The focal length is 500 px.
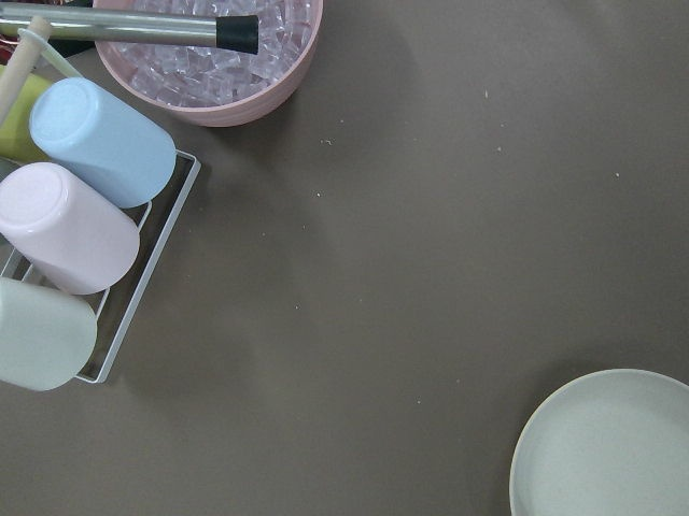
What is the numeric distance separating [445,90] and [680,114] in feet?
0.76

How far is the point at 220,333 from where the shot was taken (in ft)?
1.51

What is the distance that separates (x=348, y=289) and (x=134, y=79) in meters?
0.27

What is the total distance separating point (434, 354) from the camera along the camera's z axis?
45.1 cm

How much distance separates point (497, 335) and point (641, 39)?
1.110 feet

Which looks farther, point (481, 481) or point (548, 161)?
point (548, 161)

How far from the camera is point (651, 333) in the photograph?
0.45 meters

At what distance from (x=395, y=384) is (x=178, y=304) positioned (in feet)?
0.70

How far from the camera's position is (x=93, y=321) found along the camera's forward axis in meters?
0.38

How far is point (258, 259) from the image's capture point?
1.557ft

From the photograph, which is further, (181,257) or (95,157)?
(181,257)

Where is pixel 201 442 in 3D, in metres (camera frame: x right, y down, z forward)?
(-0.127, 0.161, 0.443)

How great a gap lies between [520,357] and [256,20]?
1.232 feet

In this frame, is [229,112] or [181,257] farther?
[181,257]

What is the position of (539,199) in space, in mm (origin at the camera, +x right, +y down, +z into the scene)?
(185, -59, 475)

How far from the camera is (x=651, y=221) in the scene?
46.7cm

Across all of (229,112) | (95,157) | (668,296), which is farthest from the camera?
(668,296)

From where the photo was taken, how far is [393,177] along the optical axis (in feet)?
1.59

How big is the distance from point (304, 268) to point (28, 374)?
0.760 feet

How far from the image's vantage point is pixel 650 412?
0.43 m

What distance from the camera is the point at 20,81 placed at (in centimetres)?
33.2

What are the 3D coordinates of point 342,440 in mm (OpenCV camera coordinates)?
(-2, 157, 439)

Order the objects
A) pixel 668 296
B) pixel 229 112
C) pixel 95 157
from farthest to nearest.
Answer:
1. pixel 668 296
2. pixel 229 112
3. pixel 95 157
